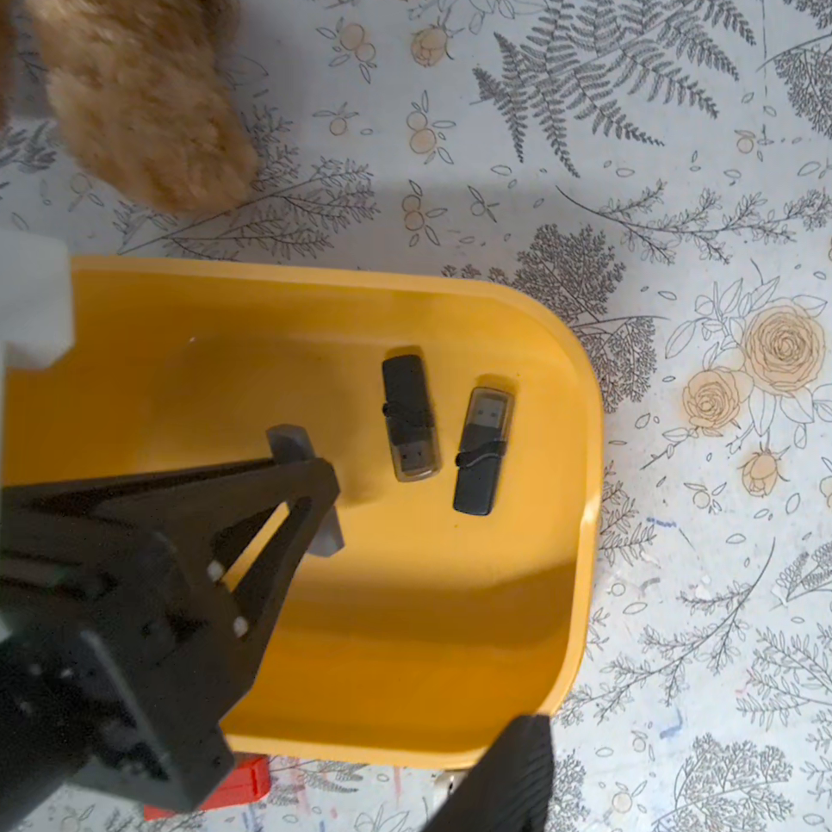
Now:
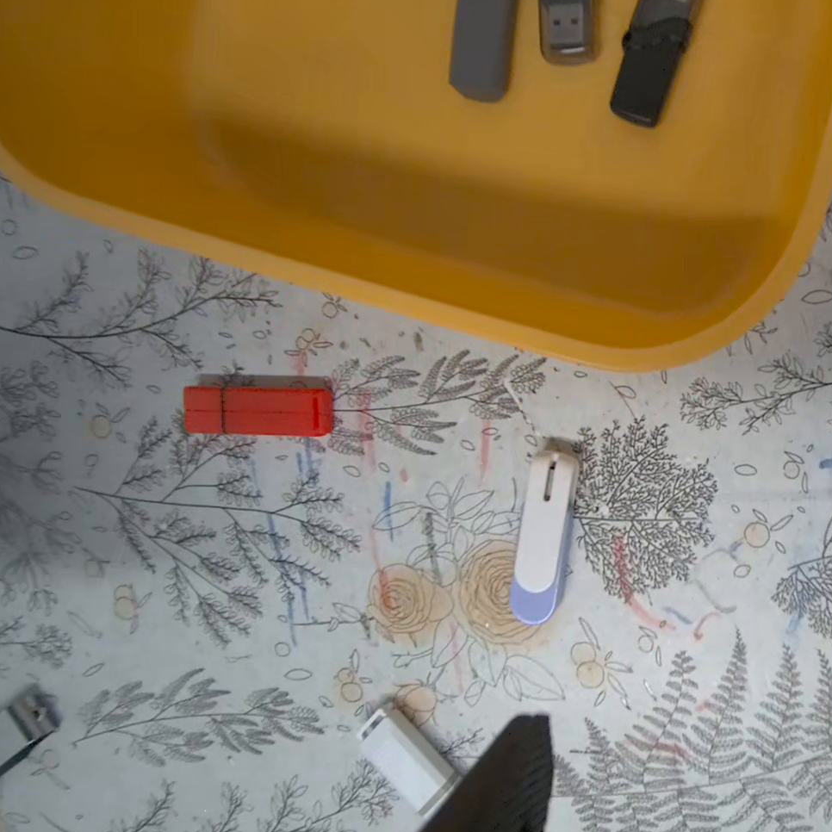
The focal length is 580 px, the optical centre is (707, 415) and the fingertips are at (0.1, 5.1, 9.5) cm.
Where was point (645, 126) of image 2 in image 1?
[482, 515]
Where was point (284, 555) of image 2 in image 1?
out of view
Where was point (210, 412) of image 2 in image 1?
[165, 800]
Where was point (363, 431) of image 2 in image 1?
[296, 784]
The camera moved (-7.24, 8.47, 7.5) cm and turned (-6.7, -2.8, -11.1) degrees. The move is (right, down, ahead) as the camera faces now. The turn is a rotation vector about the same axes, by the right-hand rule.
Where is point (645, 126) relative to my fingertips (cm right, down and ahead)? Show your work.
Match in image 1: (482, 515)
Lens distortion: small, but non-square pixels can throw off triangulation
Depth by eye ≈ 20.0 cm
Right of the camera ≈ -2.2 cm
Down from the camera ≈ -9.3 cm
Offset = (right, down, depth) − fingertips = (-2.2, -9.3, 20.0) − (0.1, 5.1, 9.5) = (-2.3, -14.4, 10.5) cm
Between the fingers? no
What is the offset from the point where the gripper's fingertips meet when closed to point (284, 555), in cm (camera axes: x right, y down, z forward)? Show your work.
Match in image 1: out of view, so can't triangulate
Depth by eye ≈ 23.0 cm
Right of the camera ≈ -16.8 cm
Down from the camera ≈ 5.2 cm
Offset = (right, down, depth) − fingertips = (-16.8, 5.2, 23.0) − (0.1, 5.1, 9.5) = (-16.9, 0.1, 13.5) cm
Between the fingers? no
